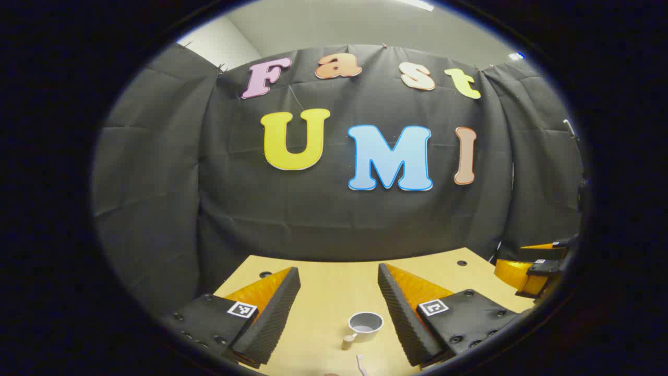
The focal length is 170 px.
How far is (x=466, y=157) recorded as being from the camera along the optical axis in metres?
0.56

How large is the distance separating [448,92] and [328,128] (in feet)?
2.07

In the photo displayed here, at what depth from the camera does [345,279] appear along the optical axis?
595 mm

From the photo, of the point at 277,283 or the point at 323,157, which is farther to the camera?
the point at 323,157

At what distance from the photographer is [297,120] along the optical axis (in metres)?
0.66

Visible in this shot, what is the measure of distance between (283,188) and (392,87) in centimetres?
71.6

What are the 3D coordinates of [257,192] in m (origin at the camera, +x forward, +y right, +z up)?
(0.714, -0.356, -0.004)

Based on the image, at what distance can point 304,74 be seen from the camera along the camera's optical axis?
60.6cm

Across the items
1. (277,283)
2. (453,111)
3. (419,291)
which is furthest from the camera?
(453,111)

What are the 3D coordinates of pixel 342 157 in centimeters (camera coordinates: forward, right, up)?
(66.9, 3.2, 15.6)

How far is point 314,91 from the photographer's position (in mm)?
621

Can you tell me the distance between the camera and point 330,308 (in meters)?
0.41

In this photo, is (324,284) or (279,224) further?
(279,224)

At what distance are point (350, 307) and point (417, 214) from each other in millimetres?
524

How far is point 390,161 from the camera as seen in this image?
654 millimetres

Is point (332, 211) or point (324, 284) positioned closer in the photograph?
point (324, 284)

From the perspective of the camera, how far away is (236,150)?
2.286 ft

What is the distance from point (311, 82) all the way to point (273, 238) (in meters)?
0.86

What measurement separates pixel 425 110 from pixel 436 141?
0.16 metres

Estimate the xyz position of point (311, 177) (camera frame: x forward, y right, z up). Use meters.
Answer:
(0.690, -0.096, 0.068)

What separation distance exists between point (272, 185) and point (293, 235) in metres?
0.28

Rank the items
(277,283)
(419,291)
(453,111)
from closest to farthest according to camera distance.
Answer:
1. (419,291)
2. (277,283)
3. (453,111)

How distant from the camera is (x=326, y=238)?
726mm
